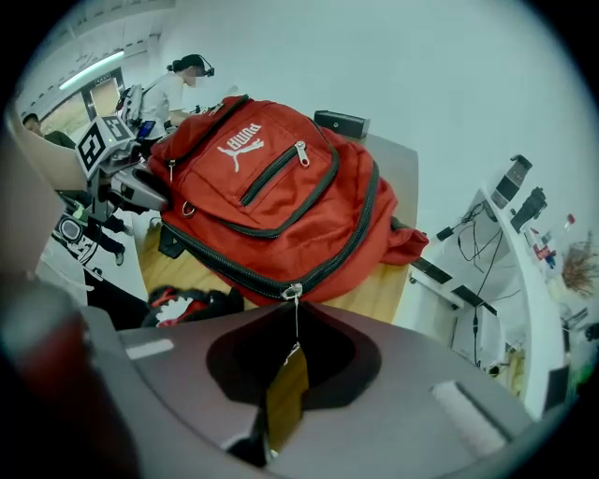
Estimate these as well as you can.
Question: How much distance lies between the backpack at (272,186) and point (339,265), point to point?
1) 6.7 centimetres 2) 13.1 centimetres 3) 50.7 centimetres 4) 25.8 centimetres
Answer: 2) 13.1 centimetres

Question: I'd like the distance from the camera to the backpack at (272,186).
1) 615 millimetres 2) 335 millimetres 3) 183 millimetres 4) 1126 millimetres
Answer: 3) 183 millimetres

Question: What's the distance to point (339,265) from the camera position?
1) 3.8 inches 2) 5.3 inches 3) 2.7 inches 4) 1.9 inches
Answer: 2) 5.3 inches

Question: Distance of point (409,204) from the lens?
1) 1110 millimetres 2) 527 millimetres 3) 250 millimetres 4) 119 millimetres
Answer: 3) 250 millimetres

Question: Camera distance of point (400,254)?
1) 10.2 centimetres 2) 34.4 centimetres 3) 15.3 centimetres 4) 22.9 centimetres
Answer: 3) 15.3 centimetres

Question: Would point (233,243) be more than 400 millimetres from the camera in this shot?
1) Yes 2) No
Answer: 2) No

